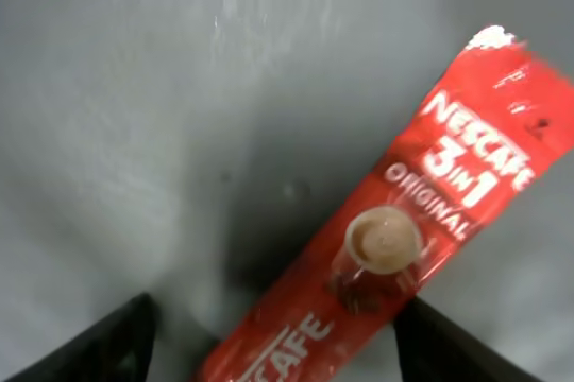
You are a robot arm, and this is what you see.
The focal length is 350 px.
Need to align with the red pack: what's my horizontal and vertical correction? Measure in m. Move 0.053 m right and 0.053 m up.
What is the forward (approach-axis) distance from the jaw tips to the red pack? Measure in m. 0.008 m in the pointing direction.
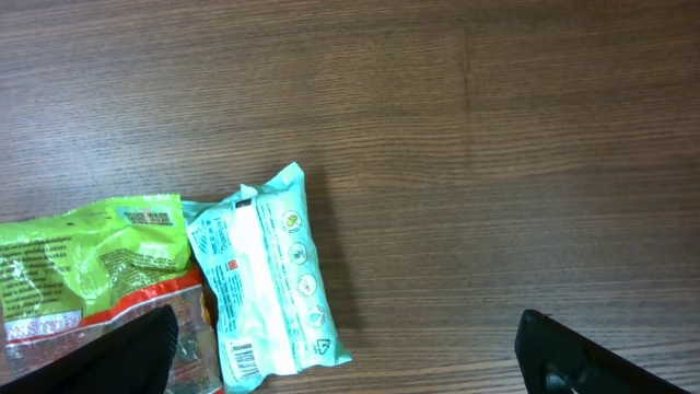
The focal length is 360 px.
What is the forward (approach-axis) distance from the jaw tips to the teal pack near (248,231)? Measure in m. 0.107 m in the pointing direction.
